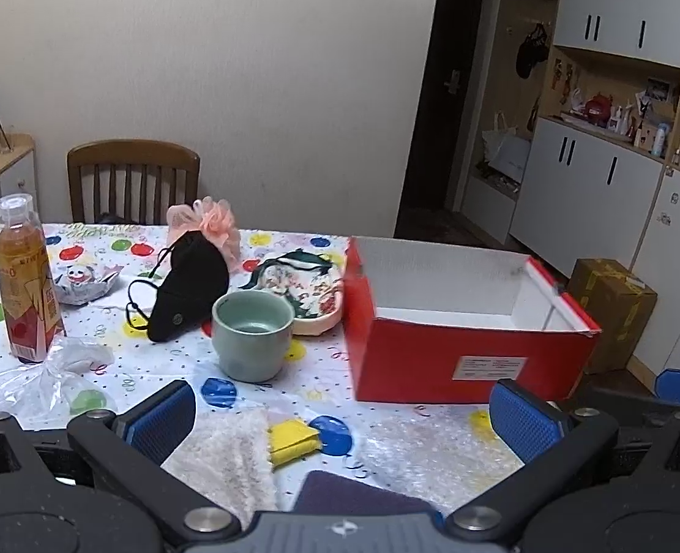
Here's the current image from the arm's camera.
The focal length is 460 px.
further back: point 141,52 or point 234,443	point 141,52
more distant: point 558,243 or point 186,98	point 558,243
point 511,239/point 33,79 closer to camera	point 33,79
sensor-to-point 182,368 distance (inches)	19.3
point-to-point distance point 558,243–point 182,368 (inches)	94.9
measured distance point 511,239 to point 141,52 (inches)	96.6
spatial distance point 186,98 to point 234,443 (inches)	47.7
